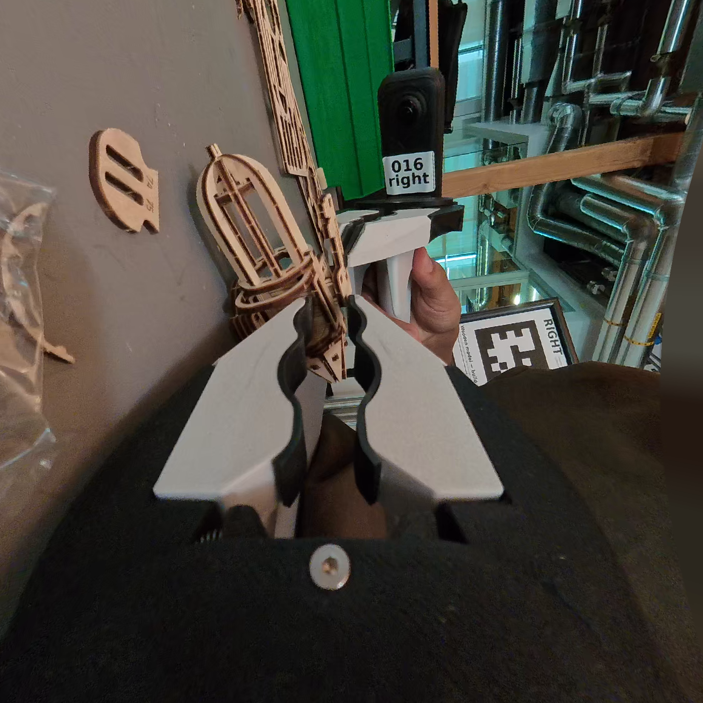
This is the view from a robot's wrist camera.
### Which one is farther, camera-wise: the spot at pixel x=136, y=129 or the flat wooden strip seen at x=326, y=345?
The flat wooden strip seen at x=326, y=345

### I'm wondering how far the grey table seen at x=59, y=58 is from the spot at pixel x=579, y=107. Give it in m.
Roughly 4.469 metres

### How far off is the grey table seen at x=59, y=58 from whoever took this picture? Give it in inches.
Roughly 2.9 inches

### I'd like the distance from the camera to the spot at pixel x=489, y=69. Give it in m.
Roughly 4.839 metres

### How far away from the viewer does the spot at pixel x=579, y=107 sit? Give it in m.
Roughly 3.231 metres

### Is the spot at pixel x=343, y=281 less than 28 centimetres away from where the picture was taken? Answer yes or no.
Yes

